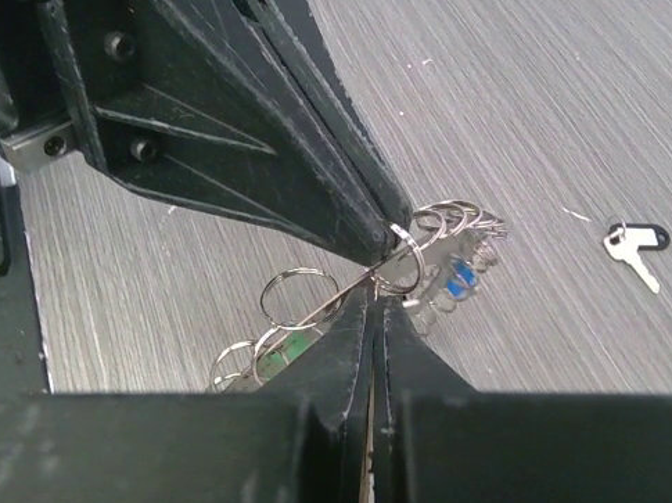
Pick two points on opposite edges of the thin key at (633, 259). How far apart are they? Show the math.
Actual span ≈ 5.1 cm
Opposite edges: (608, 234), (659, 285)
Span in pixels = √((659 − 608)² + (285 − 234)²) = 72 px
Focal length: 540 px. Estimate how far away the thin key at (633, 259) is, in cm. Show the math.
Distance = focal length × actual span ÷ span in pixels = 540 × 5.1 ÷ 72 = 38.2 cm
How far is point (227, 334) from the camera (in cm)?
33.8
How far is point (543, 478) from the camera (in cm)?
3.1
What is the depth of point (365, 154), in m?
0.136
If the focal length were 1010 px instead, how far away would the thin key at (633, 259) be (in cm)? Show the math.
Distance = focal length × actual span ÷ span in pixels = 1010 × 5.1 ÷ 72 = 71.5 cm
